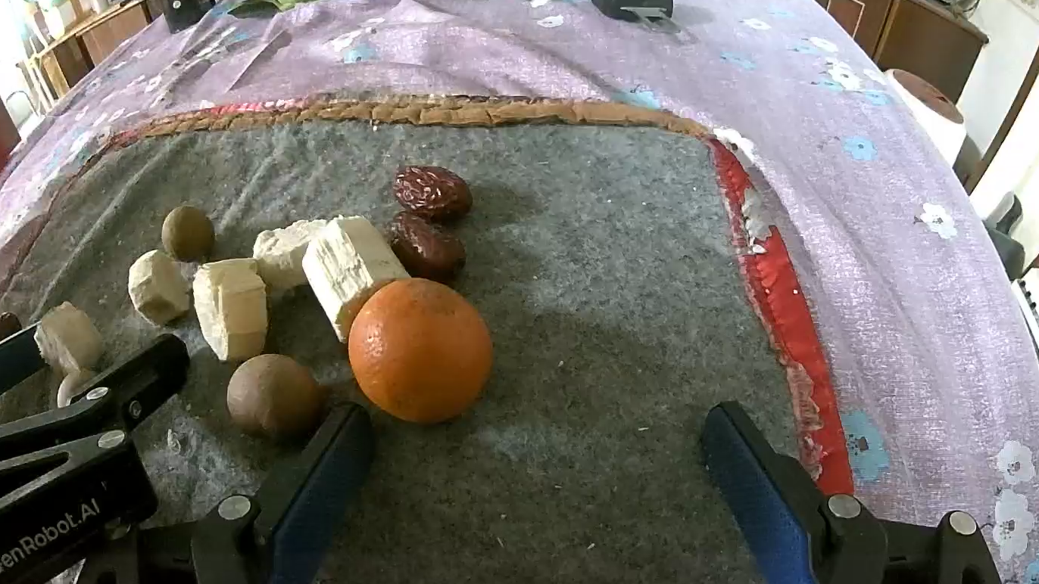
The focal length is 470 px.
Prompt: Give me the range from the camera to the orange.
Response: approximately 10 cm

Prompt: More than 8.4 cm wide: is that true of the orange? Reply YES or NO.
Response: NO

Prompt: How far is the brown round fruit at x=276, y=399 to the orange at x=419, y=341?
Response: approximately 4 cm

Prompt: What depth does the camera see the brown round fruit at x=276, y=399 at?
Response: approximately 10 cm

